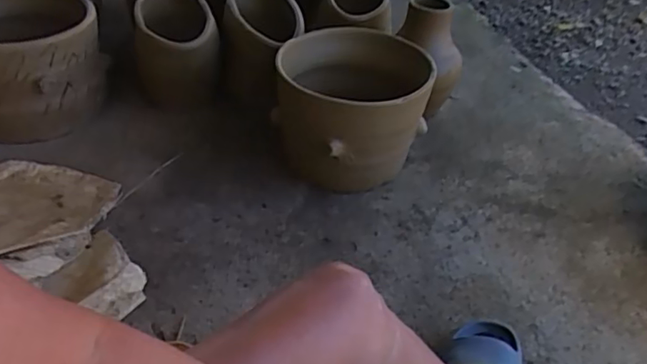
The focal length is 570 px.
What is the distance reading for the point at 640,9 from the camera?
7.278ft

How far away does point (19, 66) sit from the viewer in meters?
1.119

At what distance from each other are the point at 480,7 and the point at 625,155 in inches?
39.34

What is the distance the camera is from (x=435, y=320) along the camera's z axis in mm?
936

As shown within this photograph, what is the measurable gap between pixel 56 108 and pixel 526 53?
1428 mm

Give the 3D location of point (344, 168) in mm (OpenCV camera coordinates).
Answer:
(41, -27, 1105)

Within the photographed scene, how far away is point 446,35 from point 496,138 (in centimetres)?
27.2

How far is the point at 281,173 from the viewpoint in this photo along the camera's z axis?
1.174 m

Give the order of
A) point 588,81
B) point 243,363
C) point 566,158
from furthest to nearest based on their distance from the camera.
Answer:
1. point 588,81
2. point 566,158
3. point 243,363

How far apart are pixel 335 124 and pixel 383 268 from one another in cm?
27.2

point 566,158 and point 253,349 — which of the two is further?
point 566,158

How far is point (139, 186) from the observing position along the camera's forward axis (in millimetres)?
1157

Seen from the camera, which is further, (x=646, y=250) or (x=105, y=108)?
(x=105, y=108)

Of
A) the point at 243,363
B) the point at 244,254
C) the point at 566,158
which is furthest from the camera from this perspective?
the point at 566,158

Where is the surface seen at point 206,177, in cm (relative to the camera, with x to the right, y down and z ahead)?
(-24.9, -1.0, 120.6)

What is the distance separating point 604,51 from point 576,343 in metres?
1.364

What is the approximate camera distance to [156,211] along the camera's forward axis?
1.110 metres

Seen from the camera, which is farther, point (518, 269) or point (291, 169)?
point (291, 169)

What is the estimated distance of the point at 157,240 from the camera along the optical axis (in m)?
1.053

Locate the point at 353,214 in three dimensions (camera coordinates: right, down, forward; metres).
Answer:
(0.058, 0.063, 1.113)

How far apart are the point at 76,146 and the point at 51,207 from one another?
0.625 ft

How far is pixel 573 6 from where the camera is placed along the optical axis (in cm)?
231.0

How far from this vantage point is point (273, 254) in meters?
1.032
